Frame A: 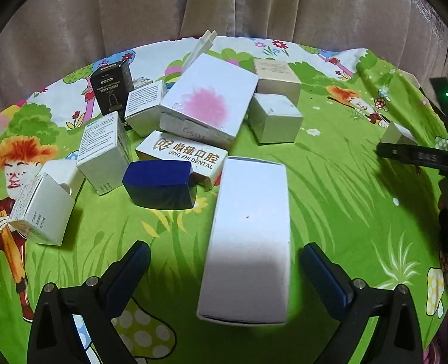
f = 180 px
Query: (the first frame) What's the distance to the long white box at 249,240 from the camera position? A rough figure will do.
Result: 9 centimeters.
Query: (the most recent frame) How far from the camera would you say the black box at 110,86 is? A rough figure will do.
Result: 15 centimeters.
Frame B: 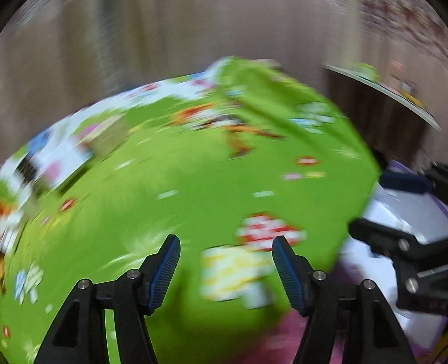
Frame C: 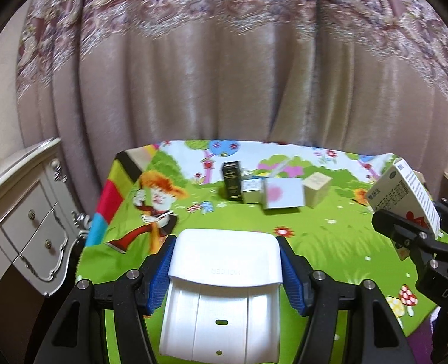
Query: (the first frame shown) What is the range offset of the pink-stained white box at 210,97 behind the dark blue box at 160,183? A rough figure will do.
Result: 2 centimeters.
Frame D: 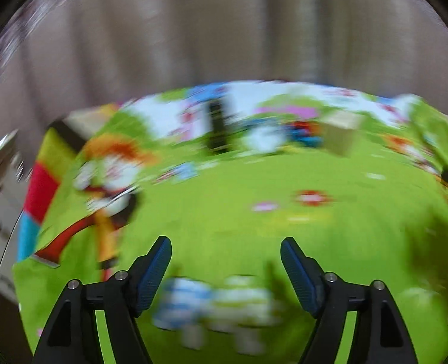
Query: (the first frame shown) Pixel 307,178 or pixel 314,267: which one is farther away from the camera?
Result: Pixel 307,178.
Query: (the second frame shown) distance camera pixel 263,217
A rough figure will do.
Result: 20 centimeters.
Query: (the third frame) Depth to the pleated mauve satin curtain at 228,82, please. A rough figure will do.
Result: 49 centimeters.
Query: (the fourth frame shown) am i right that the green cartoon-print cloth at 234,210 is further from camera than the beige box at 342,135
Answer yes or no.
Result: No.
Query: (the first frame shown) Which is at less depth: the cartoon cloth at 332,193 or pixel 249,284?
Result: Pixel 249,284.
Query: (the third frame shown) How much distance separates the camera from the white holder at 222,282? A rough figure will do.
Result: 8 centimeters.
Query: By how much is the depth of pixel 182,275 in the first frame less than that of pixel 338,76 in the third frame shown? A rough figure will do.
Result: 33 centimeters.
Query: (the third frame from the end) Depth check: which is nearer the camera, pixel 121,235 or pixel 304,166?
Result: Pixel 121,235.
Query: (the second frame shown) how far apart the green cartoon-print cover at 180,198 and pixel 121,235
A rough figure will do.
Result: 9 centimeters.
